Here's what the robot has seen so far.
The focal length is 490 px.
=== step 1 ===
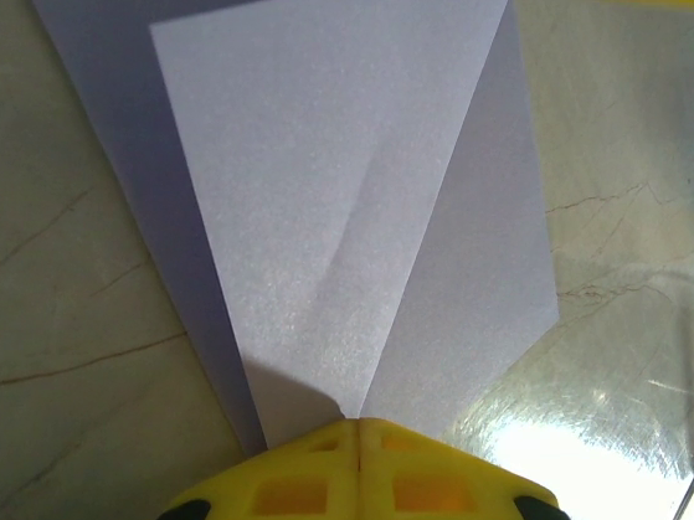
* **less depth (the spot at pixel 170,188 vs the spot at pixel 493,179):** The spot at pixel 170,188.
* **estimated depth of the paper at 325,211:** 3 inches.
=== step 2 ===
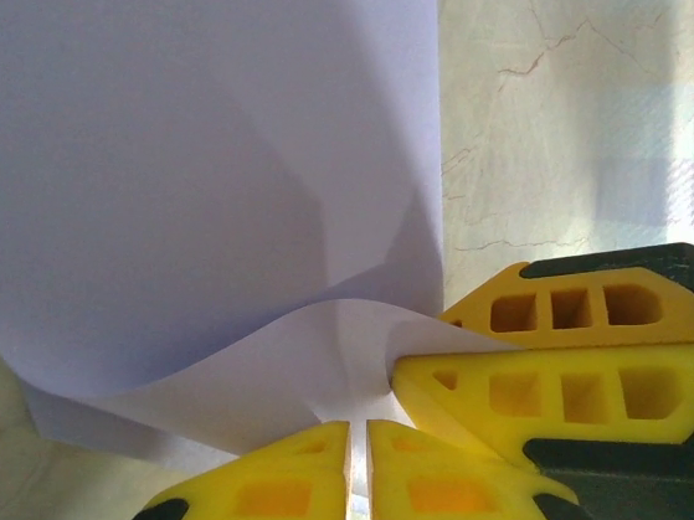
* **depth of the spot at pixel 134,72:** 3 inches.
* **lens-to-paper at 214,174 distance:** 3 inches.
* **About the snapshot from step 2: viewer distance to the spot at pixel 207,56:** 3 inches.
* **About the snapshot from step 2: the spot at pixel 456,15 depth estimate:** 5 inches.
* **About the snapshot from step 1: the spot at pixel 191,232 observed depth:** 3 inches.
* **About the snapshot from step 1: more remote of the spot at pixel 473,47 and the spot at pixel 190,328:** The spot at pixel 473,47.
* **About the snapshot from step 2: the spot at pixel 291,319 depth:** 4 inches.
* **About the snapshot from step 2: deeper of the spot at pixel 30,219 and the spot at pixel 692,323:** The spot at pixel 692,323.
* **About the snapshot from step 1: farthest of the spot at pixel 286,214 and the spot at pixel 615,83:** The spot at pixel 615,83.
